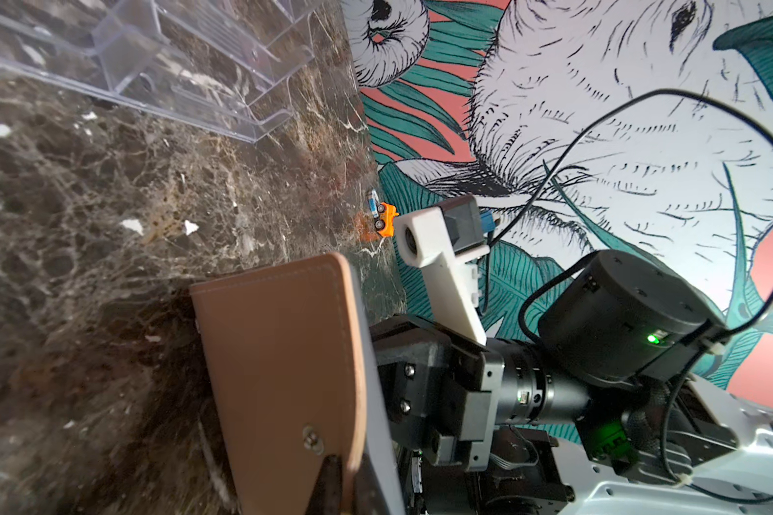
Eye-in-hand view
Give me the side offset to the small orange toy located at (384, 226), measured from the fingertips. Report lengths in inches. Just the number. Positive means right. 2.2
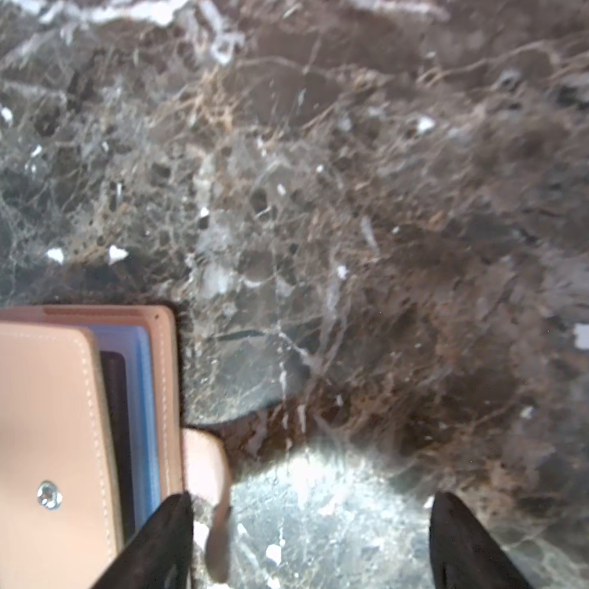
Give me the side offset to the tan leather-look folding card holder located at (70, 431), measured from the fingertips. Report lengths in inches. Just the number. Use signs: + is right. -2.9
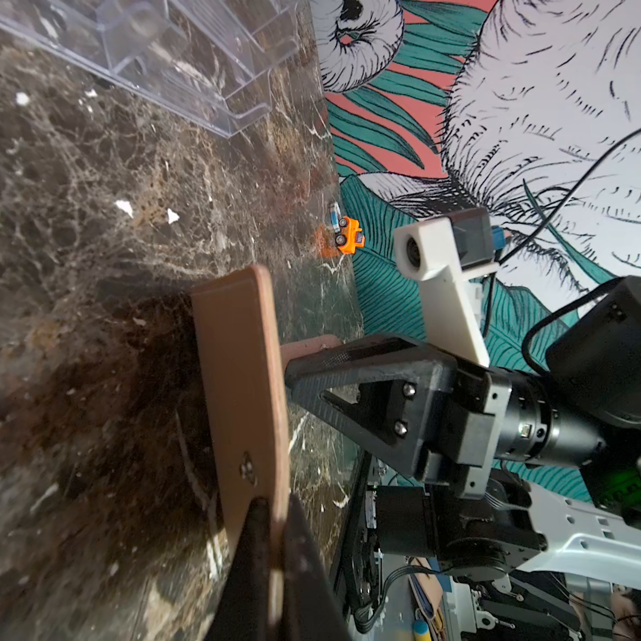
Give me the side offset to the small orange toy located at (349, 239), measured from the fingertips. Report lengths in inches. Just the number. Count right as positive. 4.0
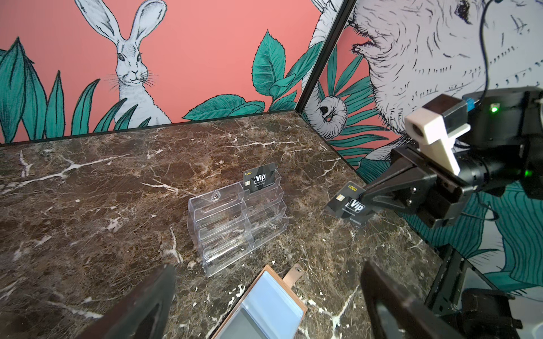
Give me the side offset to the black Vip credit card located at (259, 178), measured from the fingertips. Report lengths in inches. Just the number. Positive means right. -0.7
